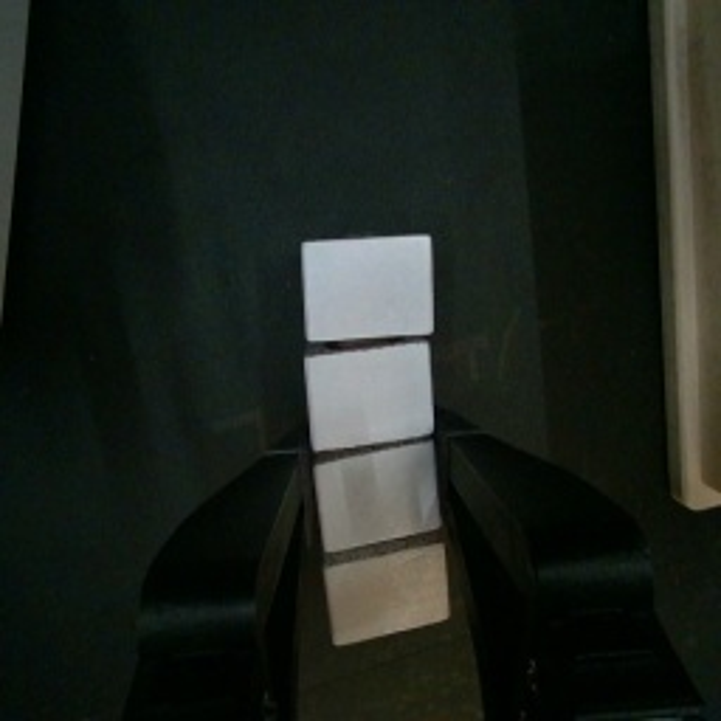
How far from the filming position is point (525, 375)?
176 millimetres

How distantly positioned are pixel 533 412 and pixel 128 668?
18.3 centimetres

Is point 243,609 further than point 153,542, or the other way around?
point 153,542

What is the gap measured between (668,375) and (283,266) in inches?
6.23

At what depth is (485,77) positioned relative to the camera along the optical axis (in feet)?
0.534

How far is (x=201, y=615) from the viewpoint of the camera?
69 mm

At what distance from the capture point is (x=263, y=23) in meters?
0.156

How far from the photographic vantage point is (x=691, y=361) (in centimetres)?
17.2

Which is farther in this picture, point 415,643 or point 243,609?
point 415,643

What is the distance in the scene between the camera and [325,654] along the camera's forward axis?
0.184 meters

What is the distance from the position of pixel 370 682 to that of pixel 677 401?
6.04 inches

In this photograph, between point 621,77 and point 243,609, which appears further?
point 621,77

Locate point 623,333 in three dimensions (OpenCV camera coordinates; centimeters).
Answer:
(10.6, -0.9, 17.7)

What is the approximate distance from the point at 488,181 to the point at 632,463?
0.107 meters

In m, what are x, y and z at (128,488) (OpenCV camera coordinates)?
(-0.091, 0.037, 0.171)

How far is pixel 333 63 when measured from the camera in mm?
159

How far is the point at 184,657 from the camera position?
0.227 feet
